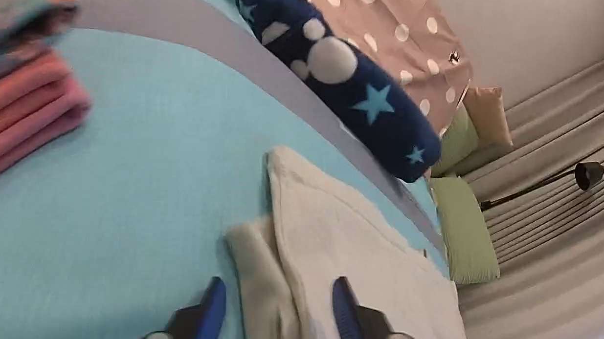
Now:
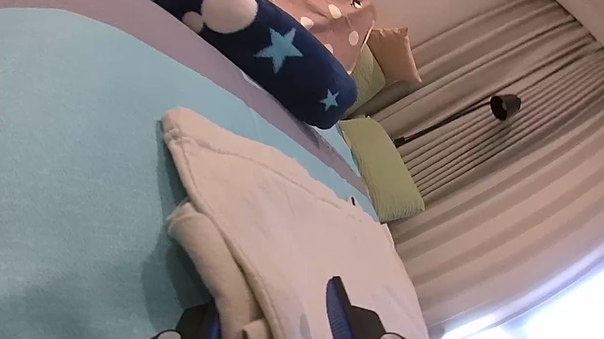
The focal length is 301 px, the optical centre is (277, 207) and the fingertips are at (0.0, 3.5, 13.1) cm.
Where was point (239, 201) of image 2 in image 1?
[313, 228]
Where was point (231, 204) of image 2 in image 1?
[304, 229]
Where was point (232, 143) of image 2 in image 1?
[323, 181]
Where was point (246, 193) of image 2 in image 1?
[322, 223]
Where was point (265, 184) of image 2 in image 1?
[342, 219]
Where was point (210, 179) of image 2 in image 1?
[294, 206]
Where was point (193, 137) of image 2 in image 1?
[291, 172]
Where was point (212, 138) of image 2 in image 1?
[307, 175]
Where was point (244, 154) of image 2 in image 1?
[331, 195]
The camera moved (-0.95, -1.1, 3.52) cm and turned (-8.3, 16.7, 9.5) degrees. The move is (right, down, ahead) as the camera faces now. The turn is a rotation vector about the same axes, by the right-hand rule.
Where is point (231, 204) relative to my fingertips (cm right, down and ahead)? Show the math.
In image 1: (304, 229)
Lens distortion: too large to triangulate
Estimated depth ≈ 13.8 cm
Right of the camera = (x − centre x) × depth / focal length = (231 − 277) × 13.8 / 301 = -2.1 cm
Down from the camera = (y − centre y) × depth / focal length = (204 − 207) × 13.8 / 301 = -0.1 cm
Offset = (right, down, depth) − fingertips = (-2.1, -0.1, 13.8) − (0.0, 3.5, 13.1) = (-2.1, -3.6, 0.7) cm
Would closing now pinch that exact spot? no
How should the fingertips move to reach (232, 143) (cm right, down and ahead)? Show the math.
In image 1: (323, 181)
Lens distortion: small
With the camera's turn undone = (323, 181) rotated by (8.3, -16.7, -9.5) degrees = (226, 136)
Parallax in y = 136 − 143 = -7 px, too small to triangulate
Estimated depth ≈ 17.3 cm
Right of the camera ≈ -2.7 cm
Down from the camera ≈ -3.8 cm
Offset = (right, down, depth) − fingertips = (-2.7, -3.8, 17.3) − (0.0, 3.5, 13.1) = (-2.7, -7.3, 4.2) cm
Would closing now pinch that exact spot? no
